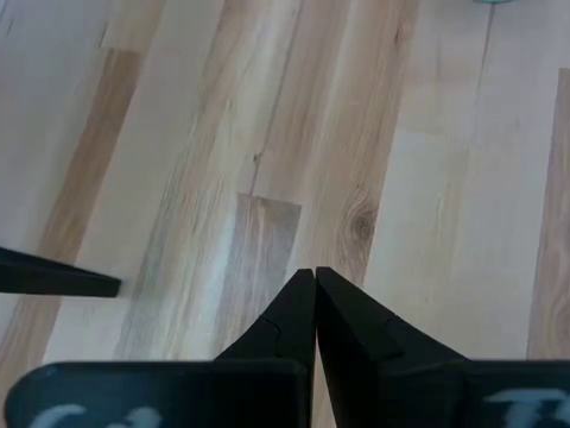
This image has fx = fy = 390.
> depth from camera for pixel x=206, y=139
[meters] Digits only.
0.248
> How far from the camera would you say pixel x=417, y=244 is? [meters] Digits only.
0.220
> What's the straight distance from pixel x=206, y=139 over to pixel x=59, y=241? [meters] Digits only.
0.115
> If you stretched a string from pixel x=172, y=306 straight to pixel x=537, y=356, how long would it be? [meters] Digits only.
0.201
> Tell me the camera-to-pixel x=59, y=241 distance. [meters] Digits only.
0.243
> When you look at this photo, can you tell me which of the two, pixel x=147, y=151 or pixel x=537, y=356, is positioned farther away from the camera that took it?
pixel x=147, y=151
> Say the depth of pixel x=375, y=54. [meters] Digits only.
0.248
